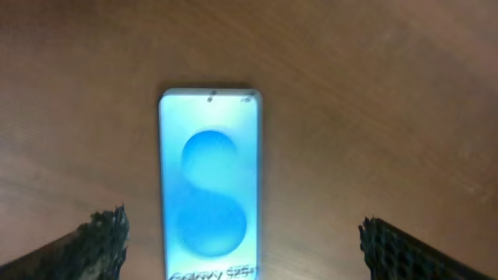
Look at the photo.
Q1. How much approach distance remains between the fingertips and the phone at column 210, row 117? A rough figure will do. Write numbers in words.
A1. Eleven centimetres

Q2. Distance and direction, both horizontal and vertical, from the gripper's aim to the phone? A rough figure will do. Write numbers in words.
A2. Three centimetres left, zero centimetres up

